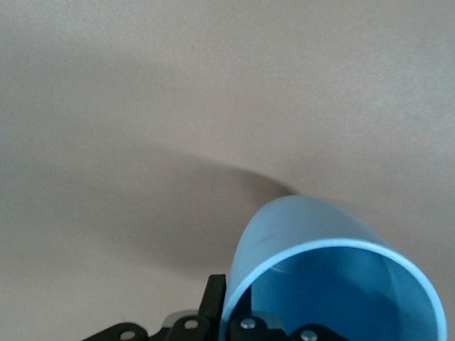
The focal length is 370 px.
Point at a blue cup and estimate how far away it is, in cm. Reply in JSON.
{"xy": [312, 266], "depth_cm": 22.4}
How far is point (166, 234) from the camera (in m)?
0.231
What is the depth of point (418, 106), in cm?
21.7
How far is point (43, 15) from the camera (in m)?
0.200
